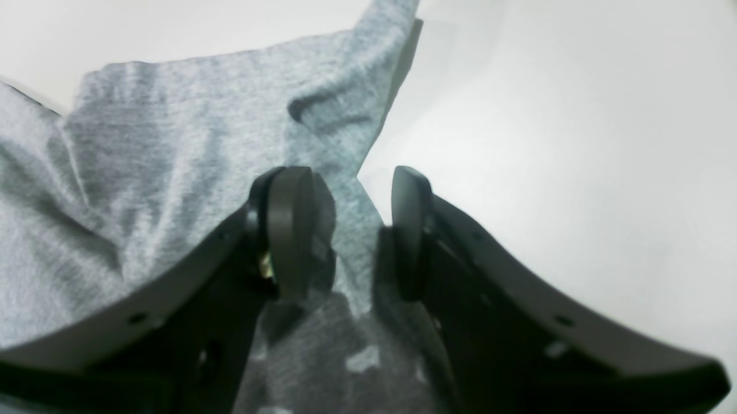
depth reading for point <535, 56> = 4.8 inches
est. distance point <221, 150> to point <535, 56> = 5.2 inches
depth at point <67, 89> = 6.4 inches
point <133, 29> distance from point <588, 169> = 8.6 inches
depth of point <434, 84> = 5.1 inches
